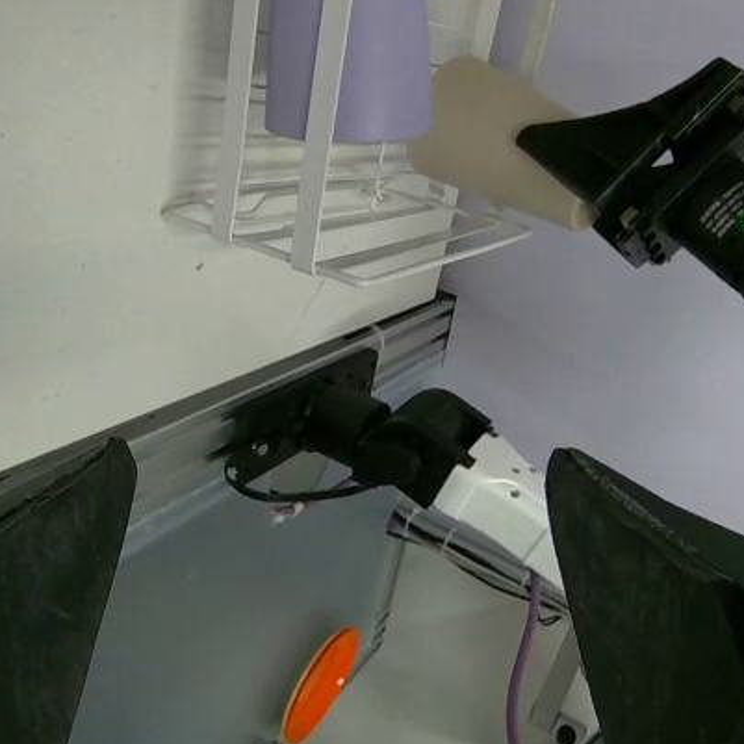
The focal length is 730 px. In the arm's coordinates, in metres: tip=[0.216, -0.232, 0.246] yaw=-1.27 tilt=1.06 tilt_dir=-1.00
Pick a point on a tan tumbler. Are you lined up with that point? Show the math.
Tan tumbler: at (490, 136)
Where the gripper would land if it went straight down: left of the image
Error right in the image ~ 0.345 m
Error up in the image ~ -0.055 m
Image right, in the arm's axes = (cos(yaw), sin(yaw)) = (cos(-1.27), sin(-1.27)) = (0.296, -0.955)
Image up, in the arm's axes = (-sin(yaw), cos(yaw)) = (0.955, 0.296)
Move = error right * image right + error up * image up = 0.345 * (0.296, -0.955) + (-0.055) * (0.955, 0.296) = (0.050, -0.346) m
New position = tip + move = (0.216, -0.232) + (0.050, -0.346) = (0.266, -0.578) m
Length of the move = sqrt(0.050**2 + (-0.346)**2) = 0.350 m
Lined up (within 0.02 m)? 0.350 >= 0.02, so no
